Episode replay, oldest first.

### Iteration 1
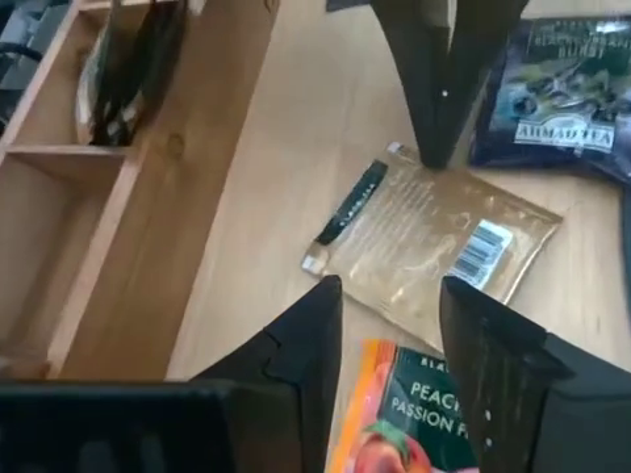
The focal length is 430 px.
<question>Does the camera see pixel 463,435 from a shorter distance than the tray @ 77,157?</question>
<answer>yes</answer>
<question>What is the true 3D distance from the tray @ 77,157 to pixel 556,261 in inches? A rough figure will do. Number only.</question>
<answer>7</answer>
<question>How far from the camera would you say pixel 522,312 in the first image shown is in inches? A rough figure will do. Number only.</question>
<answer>5</answer>

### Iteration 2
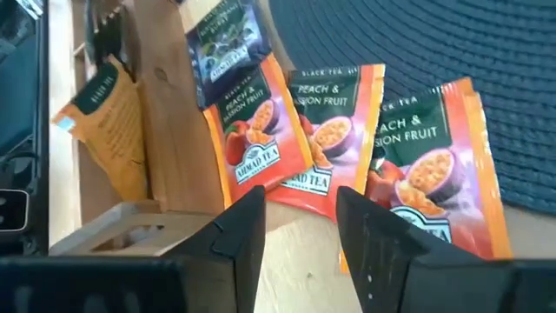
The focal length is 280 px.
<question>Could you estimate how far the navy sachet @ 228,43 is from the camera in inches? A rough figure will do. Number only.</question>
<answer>8</answer>
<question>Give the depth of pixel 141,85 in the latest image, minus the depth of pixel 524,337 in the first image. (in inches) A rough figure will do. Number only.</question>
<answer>4</answer>
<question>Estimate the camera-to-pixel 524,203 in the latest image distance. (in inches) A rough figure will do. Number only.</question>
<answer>4</answer>

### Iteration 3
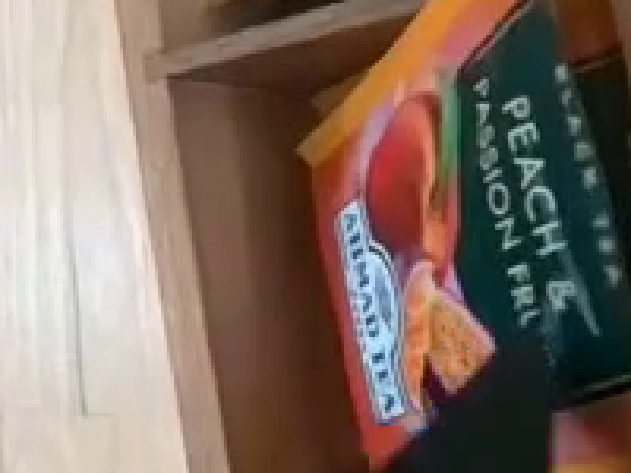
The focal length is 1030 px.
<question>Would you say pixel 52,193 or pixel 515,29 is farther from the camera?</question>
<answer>pixel 52,193</answer>
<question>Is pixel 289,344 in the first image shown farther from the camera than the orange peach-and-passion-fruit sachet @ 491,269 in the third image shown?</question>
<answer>no</answer>
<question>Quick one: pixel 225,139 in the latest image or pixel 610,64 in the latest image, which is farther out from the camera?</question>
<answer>pixel 225,139 in the latest image</answer>

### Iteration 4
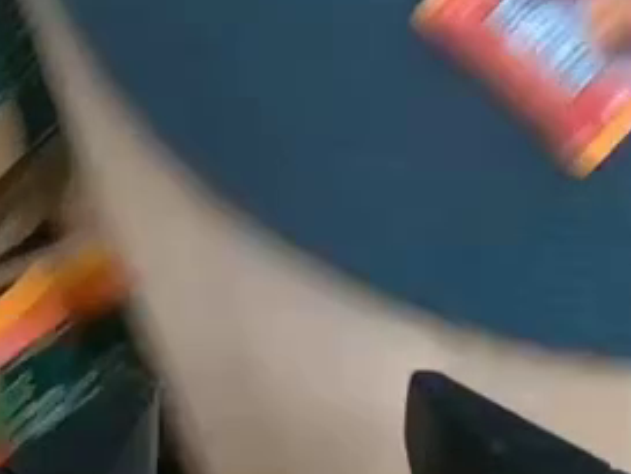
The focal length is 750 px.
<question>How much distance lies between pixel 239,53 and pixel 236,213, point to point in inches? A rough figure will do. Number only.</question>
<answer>2</answer>
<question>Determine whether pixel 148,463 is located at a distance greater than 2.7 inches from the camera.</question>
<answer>yes</answer>
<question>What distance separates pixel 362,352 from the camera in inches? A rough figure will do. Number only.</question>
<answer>8</answer>
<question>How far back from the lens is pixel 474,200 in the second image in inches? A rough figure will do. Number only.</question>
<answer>4</answer>
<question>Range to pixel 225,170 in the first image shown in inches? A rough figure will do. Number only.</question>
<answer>8</answer>
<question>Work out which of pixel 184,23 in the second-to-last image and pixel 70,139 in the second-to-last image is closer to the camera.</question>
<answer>pixel 184,23 in the second-to-last image</answer>
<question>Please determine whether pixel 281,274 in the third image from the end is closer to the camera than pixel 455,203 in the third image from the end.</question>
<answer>no</answer>
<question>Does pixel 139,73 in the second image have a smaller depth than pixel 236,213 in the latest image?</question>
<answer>yes</answer>
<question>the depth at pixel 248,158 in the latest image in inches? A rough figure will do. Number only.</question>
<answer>8</answer>
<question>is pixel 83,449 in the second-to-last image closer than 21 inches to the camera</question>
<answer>yes</answer>
